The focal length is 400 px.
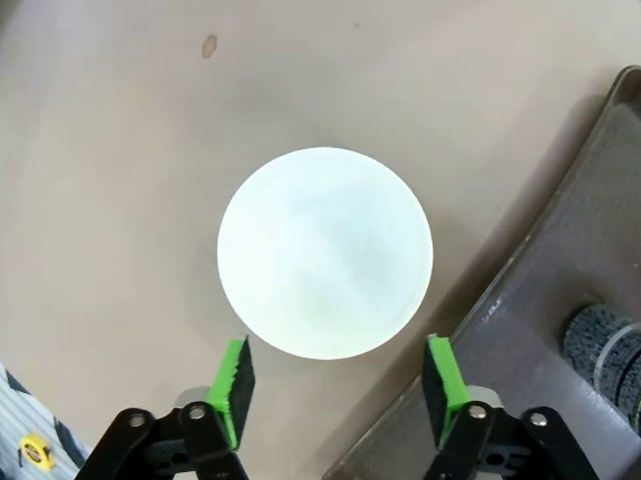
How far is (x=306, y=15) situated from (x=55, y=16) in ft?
0.715

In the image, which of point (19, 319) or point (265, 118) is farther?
point (19, 319)

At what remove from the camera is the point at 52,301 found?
0.285m

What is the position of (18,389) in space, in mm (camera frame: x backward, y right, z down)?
(-472, -472, 231)

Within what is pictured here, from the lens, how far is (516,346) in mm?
249

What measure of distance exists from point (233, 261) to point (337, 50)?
14.5cm

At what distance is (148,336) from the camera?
10.95 inches

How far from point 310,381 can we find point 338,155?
16.1 centimetres

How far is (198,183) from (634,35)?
1.127ft

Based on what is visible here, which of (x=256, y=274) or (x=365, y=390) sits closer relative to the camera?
(x=256, y=274)

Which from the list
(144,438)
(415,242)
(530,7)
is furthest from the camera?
(530,7)

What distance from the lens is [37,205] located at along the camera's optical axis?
10.76 inches

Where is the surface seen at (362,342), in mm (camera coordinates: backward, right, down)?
(-207, 22, 54)

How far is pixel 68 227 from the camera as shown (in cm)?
27.3

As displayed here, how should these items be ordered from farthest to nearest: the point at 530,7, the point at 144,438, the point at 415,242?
the point at 530,7
the point at 415,242
the point at 144,438

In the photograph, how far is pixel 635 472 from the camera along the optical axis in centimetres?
24.9

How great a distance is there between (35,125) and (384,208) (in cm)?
28.5

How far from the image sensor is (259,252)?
20.4 cm

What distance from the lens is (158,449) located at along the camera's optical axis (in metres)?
0.090

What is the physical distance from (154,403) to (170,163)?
18.8cm

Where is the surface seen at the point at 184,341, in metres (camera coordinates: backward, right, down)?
(-0.276, -0.099, 0.073)

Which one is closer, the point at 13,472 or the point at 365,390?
the point at 365,390

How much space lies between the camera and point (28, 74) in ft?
0.846
